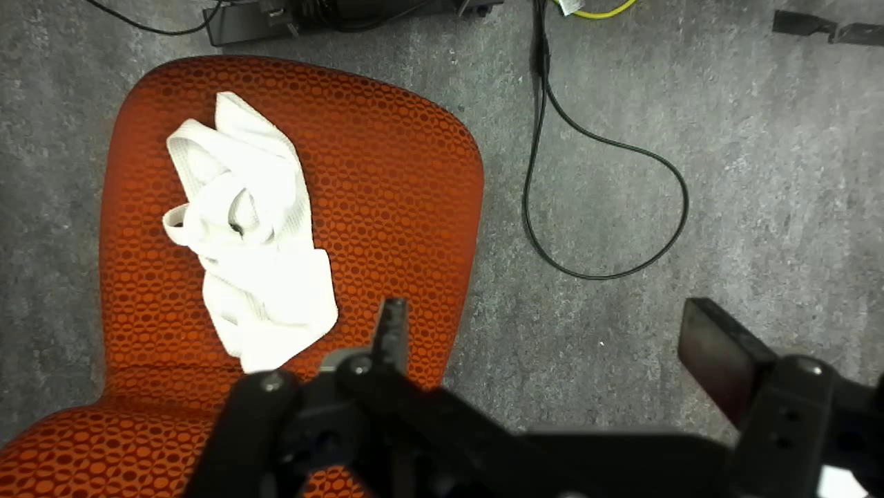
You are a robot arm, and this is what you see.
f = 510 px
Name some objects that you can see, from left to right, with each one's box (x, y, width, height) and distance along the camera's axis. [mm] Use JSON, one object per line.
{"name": "orange chair", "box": [0, 56, 483, 442], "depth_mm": 709}
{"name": "white cloth", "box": [162, 92, 176, 281], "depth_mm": 672}

